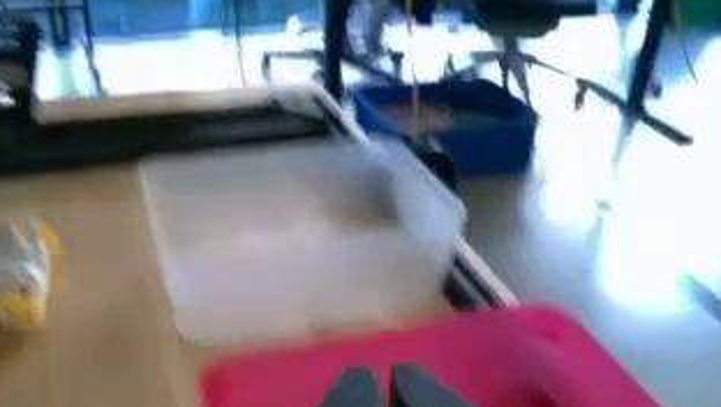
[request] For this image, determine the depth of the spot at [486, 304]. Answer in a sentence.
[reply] The depth is 0.47 m.
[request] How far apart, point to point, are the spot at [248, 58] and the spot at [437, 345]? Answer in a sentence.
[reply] It's about 3.02 m.
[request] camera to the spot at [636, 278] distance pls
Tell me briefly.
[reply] Looks like 2.12 m.
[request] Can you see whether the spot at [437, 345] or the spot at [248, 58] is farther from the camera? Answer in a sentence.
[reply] That would be the spot at [248, 58].
